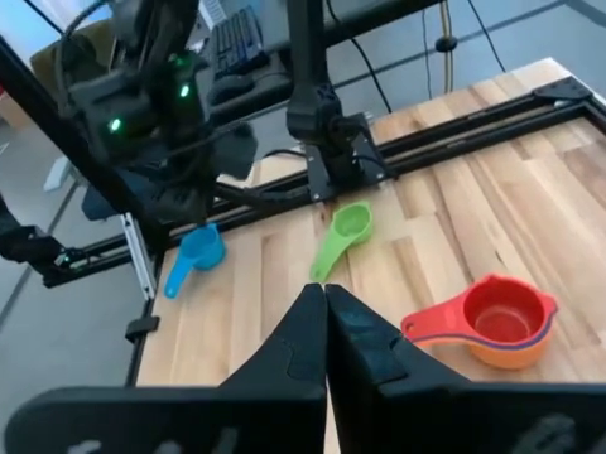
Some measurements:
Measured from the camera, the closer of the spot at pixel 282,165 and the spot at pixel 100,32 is the spot at pixel 282,165.
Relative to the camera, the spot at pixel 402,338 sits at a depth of 2.9 inches.
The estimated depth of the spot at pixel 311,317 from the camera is 3.3 inches.
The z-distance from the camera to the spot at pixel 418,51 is 107.4 inches.
